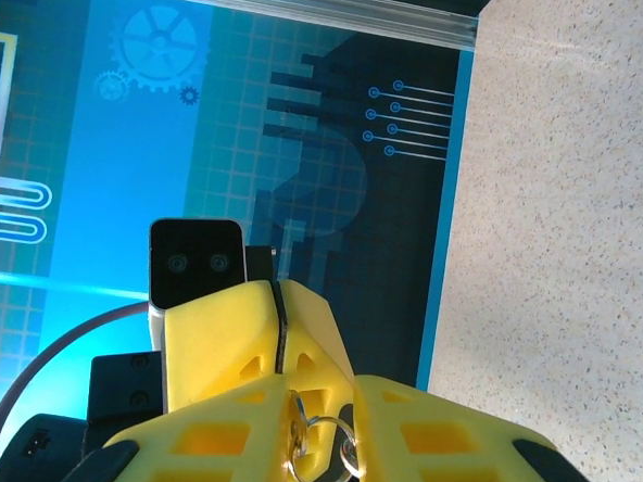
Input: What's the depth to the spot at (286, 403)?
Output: 8.2 centimetres.
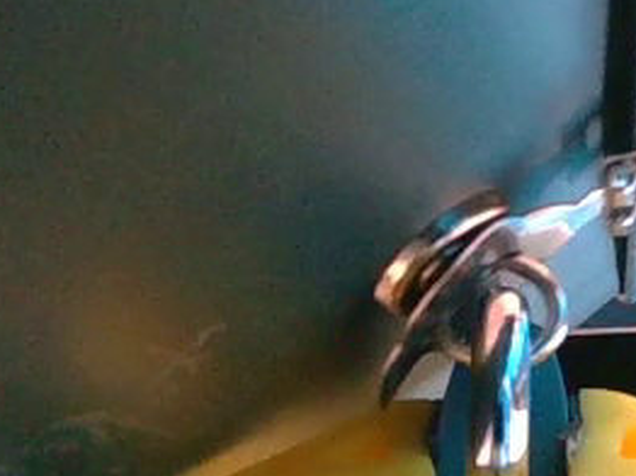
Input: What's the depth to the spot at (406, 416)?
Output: 8.8 centimetres.
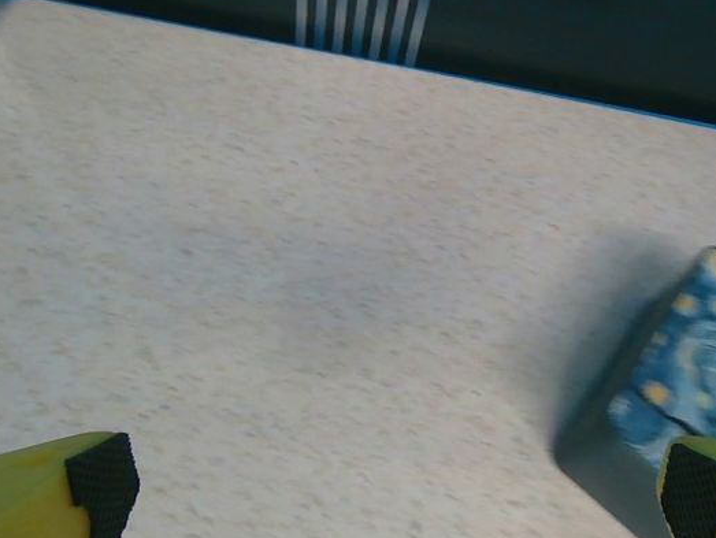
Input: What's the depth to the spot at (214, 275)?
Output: 37.3 centimetres.
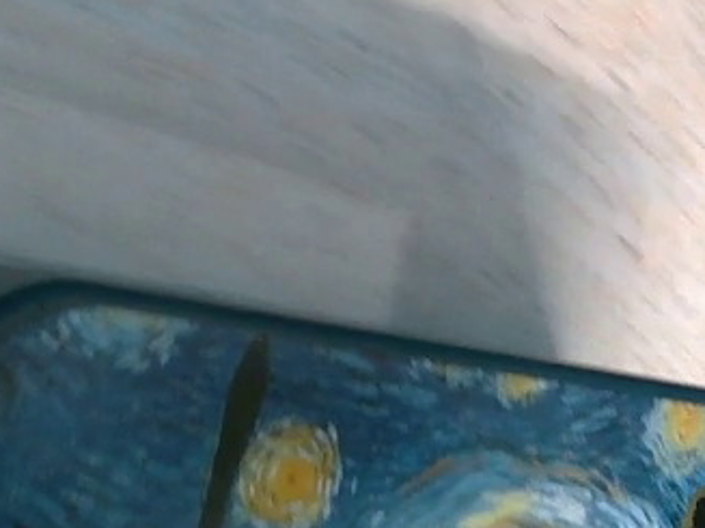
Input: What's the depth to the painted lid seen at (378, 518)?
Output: 10.7 centimetres.
